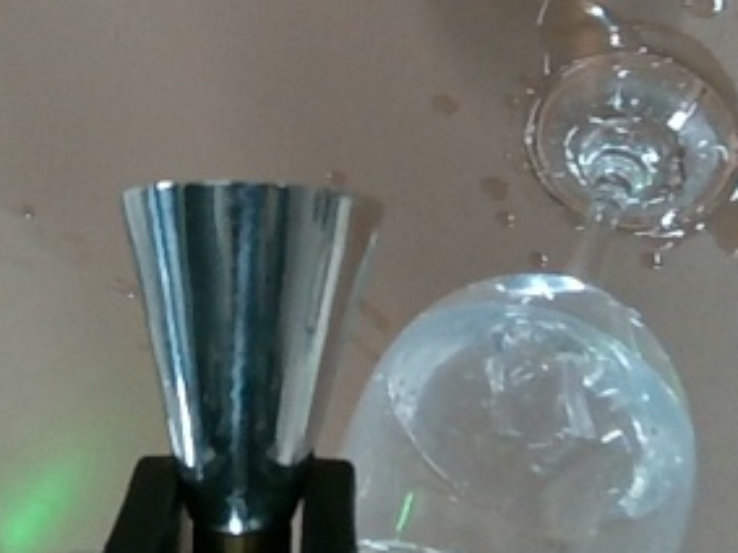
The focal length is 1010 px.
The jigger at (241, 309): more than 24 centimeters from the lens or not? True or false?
false
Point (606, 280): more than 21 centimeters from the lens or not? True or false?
true
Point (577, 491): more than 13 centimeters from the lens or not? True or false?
true
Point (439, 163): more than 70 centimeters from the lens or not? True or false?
false
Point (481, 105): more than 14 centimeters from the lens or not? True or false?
true
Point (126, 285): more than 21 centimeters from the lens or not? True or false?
true
